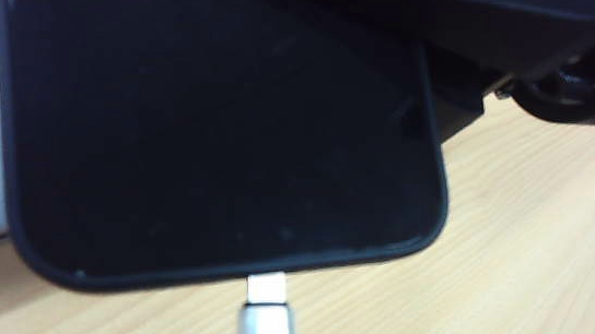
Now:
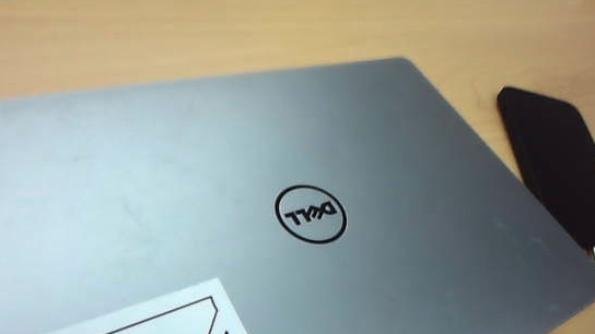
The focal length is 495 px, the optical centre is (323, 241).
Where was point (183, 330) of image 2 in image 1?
out of view
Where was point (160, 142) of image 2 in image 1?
out of view
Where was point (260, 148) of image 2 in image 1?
out of view
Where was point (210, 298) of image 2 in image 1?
out of view
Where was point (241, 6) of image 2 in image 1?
out of view
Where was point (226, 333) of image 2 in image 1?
out of view
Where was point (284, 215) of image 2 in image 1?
out of view
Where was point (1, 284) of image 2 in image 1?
out of view
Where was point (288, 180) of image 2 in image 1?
out of view
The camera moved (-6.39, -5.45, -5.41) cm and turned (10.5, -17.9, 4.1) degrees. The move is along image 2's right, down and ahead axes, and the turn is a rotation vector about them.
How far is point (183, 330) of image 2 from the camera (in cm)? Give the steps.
Same point in image 1: out of view, so can't triangulate
Estimated depth ≈ 20.7 cm
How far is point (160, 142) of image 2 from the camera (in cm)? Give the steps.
Same point in image 1: out of view, so can't triangulate
Estimated depth ≈ 26.2 cm
